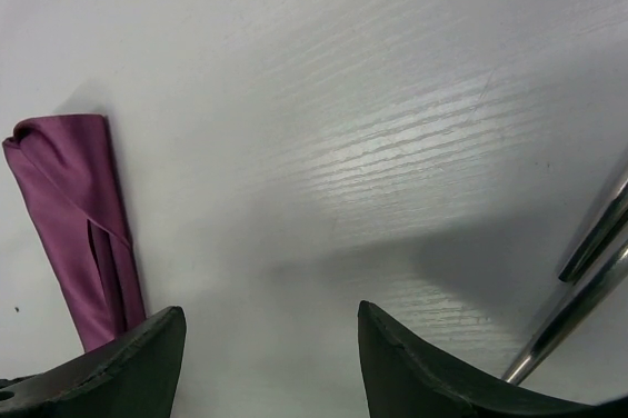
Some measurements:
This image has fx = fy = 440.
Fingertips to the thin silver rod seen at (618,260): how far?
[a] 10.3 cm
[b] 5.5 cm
a
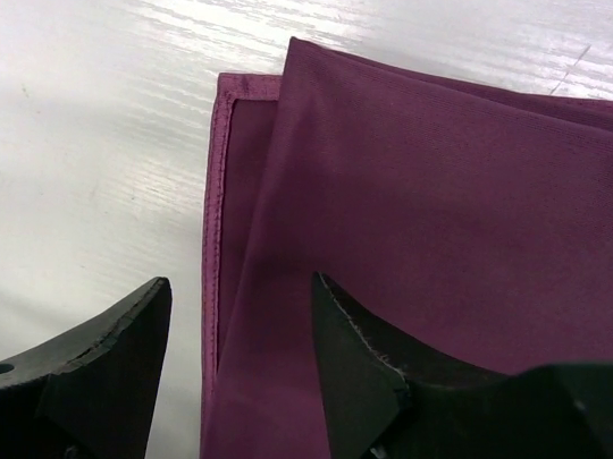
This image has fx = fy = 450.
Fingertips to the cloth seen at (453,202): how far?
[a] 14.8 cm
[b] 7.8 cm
b
